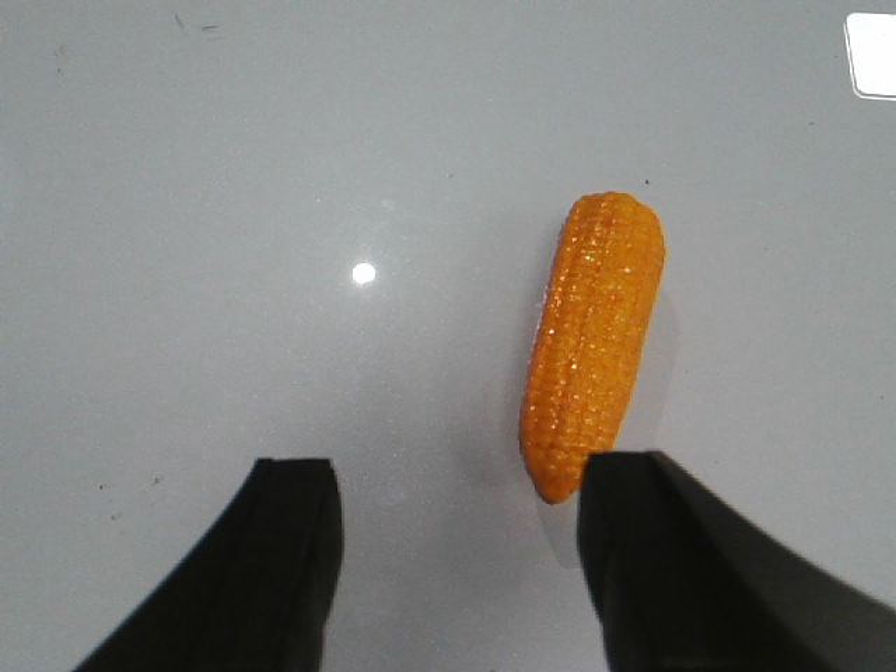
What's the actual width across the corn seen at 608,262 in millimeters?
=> 40 millimeters
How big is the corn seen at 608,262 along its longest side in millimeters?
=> 132 millimeters
